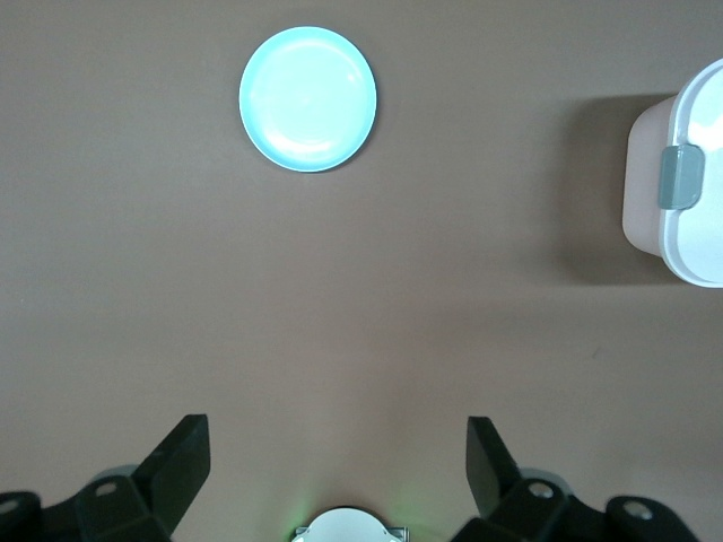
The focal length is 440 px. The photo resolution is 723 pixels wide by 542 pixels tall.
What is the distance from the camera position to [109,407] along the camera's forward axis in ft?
2.301

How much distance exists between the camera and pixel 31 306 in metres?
0.675

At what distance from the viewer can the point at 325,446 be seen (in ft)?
2.286

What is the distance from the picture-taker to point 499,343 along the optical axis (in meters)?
0.653

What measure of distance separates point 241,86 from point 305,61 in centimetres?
9.3

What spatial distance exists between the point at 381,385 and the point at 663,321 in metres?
0.426

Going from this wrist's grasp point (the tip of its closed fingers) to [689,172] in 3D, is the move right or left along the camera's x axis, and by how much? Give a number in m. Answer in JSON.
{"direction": "right", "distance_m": 0.345}

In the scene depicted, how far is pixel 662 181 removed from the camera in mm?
461

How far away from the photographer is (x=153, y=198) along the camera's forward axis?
0.636 meters

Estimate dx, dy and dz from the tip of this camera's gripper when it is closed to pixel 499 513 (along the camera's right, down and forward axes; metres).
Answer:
(0.040, -0.010, -0.069)

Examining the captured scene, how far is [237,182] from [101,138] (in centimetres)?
20.7

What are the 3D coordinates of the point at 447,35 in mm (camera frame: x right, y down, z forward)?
(110, -320, 578)

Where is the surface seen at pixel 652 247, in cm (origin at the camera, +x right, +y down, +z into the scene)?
(35.7, -3.5, 53.9)

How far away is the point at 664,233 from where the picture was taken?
0.469 metres

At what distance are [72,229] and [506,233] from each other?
2.098 ft

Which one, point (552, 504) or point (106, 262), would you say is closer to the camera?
point (552, 504)

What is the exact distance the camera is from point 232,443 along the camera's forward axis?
27.69 inches

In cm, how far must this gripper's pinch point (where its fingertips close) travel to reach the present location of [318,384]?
52.8

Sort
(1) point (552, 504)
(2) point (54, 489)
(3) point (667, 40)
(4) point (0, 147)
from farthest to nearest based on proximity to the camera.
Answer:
(2) point (54, 489), (4) point (0, 147), (3) point (667, 40), (1) point (552, 504)

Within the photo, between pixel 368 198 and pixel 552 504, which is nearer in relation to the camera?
pixel 552 504

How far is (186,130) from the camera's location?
61.6 cm

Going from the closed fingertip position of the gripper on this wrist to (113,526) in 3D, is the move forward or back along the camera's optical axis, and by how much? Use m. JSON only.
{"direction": "back", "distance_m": 0.076}

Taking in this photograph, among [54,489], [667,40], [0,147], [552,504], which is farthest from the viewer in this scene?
[54,489]

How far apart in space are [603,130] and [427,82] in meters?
0.248

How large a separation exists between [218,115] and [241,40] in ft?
0.344

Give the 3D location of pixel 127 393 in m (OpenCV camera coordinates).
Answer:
(-0.381, 0.188, 0.696)
